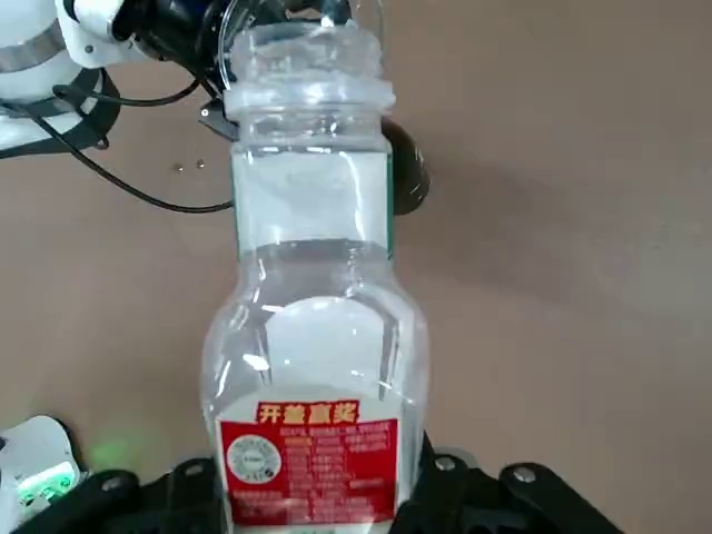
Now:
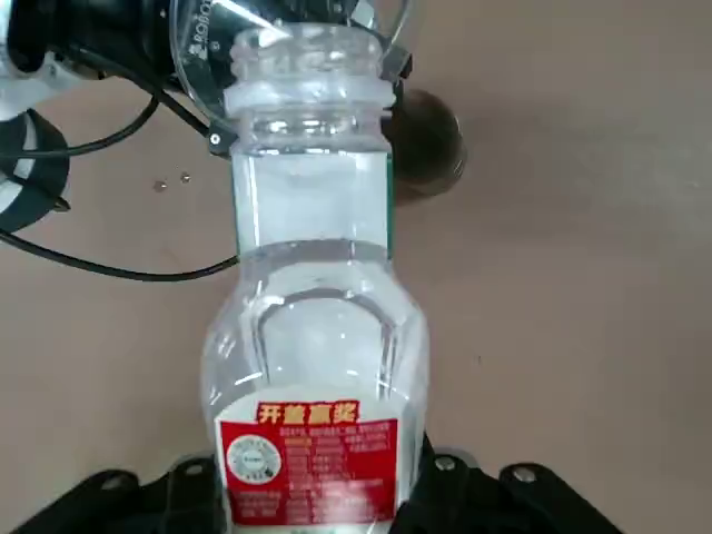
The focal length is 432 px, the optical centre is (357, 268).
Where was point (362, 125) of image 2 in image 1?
moved
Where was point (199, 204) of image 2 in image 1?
[206, 188]
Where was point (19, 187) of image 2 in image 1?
[80, 118]
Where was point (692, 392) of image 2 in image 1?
[577, 416]
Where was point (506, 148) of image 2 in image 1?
[461, 188]
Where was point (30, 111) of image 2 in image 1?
[102, 69]
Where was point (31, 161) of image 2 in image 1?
[95, 101]
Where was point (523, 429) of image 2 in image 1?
[435, 429]
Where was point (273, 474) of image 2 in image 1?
moved
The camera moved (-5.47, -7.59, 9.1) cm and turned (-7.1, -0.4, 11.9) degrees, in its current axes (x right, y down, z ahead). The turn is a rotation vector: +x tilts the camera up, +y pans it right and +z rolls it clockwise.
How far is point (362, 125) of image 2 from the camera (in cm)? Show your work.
Match in image 1: it moved, so can't triangulate
Depth ≈ 10.3 cm
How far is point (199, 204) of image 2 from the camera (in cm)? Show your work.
Match in image 1: (206, 188)
Lens distortion: small
Without the rotation = (206, 188) rotated by (7.1, 0.4, -11.9) degrees = (186, 166)
Shift in y = 166 − 204 = -38 px
Pixels from centre = 166 − 268 = -102 px
Depth = (focal length × move down − pixels from centre × move ahead) / shift = (432 × (-7.59) − (-102) × 9.1) / (-38) = (-3278.88 − (-928.2)) / (-38) = -2350.68 / (-38) = 61.9 cm
